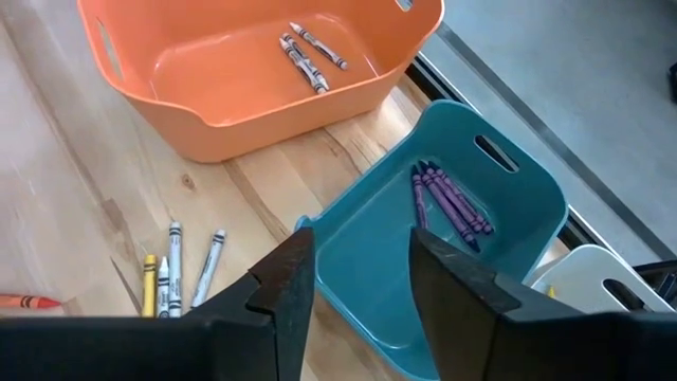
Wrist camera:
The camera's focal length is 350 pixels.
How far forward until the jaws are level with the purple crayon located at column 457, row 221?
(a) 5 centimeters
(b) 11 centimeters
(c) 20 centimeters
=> (c)
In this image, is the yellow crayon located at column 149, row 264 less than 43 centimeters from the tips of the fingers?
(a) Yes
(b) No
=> (a)
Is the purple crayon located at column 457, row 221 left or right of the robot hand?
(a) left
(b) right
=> (b)
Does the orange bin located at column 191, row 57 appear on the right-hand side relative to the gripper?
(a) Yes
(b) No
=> (b)
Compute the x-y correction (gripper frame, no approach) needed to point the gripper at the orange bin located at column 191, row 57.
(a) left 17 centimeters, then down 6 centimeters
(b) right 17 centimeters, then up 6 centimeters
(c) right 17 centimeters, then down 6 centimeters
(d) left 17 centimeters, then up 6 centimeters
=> (d)
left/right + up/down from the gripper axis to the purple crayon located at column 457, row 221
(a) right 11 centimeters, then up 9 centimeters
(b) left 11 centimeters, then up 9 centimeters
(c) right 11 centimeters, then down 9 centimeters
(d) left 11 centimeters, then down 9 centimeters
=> (c)
